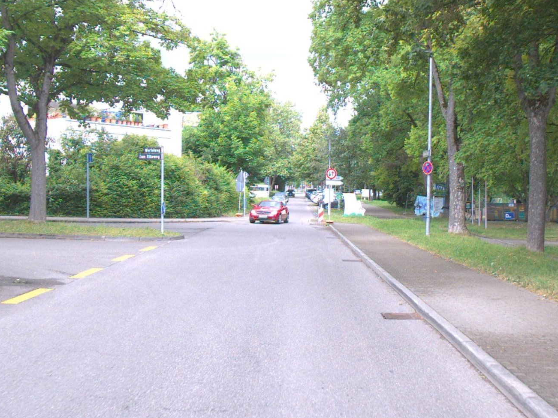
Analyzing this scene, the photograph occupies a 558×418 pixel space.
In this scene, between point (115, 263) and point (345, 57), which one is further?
point (345, 57)

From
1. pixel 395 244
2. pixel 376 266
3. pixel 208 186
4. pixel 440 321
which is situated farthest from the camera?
pixel 208 186

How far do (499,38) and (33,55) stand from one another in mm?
20375

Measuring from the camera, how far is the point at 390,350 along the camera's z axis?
23.3 ft

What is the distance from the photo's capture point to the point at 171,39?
22.7 metres

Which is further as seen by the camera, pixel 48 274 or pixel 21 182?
pixel 21 182

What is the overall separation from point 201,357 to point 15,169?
30.5 metres

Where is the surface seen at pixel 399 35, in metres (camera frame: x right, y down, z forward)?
(1.82, -2.50, 10.32)

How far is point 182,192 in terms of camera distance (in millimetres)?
38976

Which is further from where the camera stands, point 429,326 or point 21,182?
point 21,182

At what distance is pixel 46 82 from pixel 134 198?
12.5 m

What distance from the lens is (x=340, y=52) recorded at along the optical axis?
24.6 meters

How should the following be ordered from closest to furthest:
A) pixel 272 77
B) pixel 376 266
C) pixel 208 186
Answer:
1. pixel 376 266
2. pixel 208 186
3. pixel 272 77

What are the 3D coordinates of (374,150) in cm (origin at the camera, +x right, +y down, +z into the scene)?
(745, -433, 5384)

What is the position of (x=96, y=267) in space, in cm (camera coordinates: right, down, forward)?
(-379, 117, 1466)

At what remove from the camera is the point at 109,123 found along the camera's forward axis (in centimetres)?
4573

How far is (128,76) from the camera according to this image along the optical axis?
25.7 metres

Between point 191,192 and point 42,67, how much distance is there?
56.4ft

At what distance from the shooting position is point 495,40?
1073cm

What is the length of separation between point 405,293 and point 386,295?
303mm

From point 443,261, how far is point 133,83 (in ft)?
46.7

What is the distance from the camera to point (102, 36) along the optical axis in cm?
2664

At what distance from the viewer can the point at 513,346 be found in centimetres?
675
